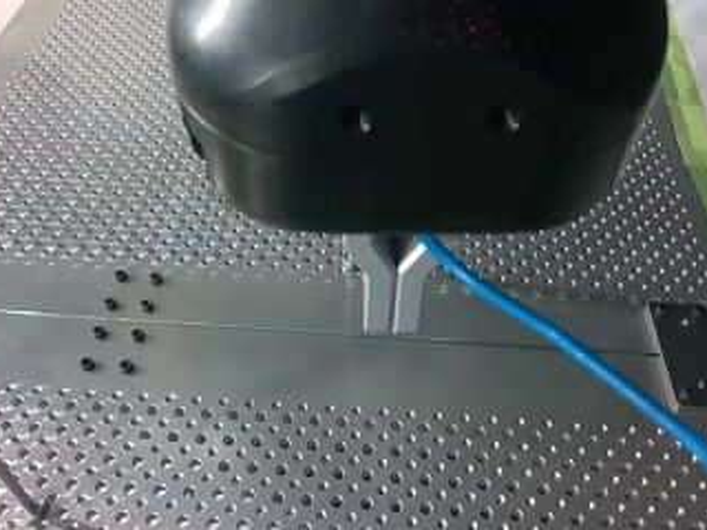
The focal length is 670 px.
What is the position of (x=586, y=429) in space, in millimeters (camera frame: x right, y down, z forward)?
(170, 120, 491)

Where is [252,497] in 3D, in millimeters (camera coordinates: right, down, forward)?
(-68, 159, 452)

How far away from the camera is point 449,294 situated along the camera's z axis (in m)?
0.571

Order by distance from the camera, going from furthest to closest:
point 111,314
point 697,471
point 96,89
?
point 96,89
point 111,314
point 697,471

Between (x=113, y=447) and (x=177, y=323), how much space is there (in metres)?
0.113

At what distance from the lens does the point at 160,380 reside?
50.5 centimetres

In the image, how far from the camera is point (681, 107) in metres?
0.765

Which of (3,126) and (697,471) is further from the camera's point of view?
(3,126)

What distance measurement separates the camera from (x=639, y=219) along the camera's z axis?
640mm

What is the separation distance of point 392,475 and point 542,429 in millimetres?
117

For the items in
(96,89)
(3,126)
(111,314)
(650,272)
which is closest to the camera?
(111,314)

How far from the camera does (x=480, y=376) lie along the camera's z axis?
0.518 m

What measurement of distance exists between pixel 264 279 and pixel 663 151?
1.449 ft

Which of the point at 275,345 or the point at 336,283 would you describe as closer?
the point at 275,345

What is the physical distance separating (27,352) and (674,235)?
56.9 centimetres

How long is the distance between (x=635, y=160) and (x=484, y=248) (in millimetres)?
214

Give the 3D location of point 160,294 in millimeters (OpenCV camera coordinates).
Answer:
(-163, 25, 562)

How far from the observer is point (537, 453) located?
1.564 feet

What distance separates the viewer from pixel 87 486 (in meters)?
0.448

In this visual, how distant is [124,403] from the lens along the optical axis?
0.492m

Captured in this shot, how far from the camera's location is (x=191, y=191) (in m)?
0.650

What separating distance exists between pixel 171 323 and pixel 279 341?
0.296 feet

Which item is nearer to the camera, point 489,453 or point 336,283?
point 489,453
